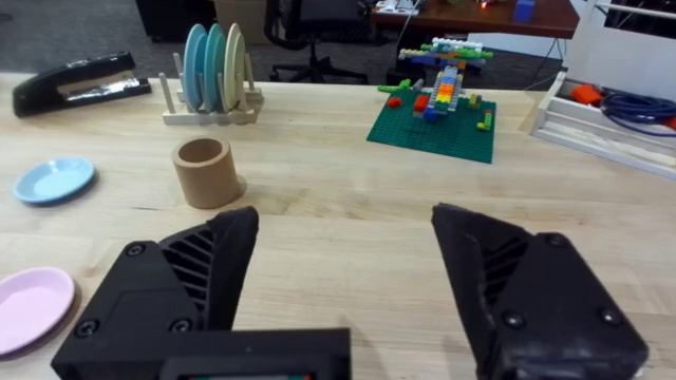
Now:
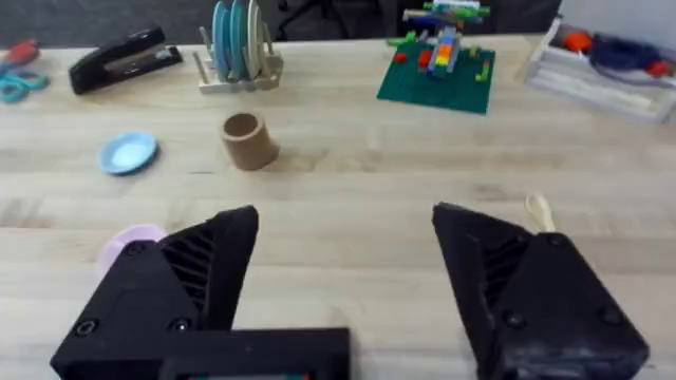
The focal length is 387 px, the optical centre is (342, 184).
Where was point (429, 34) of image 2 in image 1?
[424, 83]
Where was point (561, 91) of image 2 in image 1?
[573, 143]
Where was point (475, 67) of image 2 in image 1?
[476, 116]
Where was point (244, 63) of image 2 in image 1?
[218, 91]
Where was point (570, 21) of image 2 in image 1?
[575, 76]
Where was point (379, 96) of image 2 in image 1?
[369, 138]
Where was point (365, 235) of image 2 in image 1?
[347, 296]
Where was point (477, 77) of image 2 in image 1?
[480, 125]
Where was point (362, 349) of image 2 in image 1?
out of view
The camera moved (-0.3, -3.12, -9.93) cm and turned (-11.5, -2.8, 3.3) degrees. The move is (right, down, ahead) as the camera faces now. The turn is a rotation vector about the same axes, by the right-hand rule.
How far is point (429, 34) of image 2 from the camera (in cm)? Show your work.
In image 1: (424, 83)
Lens distortion: small
Without the rotation = (424, 83) rotated by (11.5, 2.8, -3.3) degrees = (443, -13)
Parallax in y = -13 - 34 = -47 px
Pixels from centre = -13 - 184 = -197 px
Depth = (focal length * move down - pixels from centre * move ahead) / parallax = (387 * (-3.12) - (-197) * (-9.93)) / (-47) = (-1207.44 - 1956.21) / (-47) = -3163.65 / (-47) = 67.3 cm
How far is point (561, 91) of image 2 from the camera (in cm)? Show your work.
In image 1: (573, 143)
Lens distortion: small
Without the rotation = (573, 143) rotated by (11.5, 2.8, -3.3) degrees = (606, 44)
Parallax in y = 44 - 91 = -47 px
Pixels from centre = 44 - 184 = -140 px
Depth = (focal length * move down - pixels from centre * move ahead) / parallax = (387 * (-3.12) - (-140) * (-9.93)) / (-47) = (-1207.44 - 1390.2) / (-47) = -2597.64 / (-47) = 55.3 cm
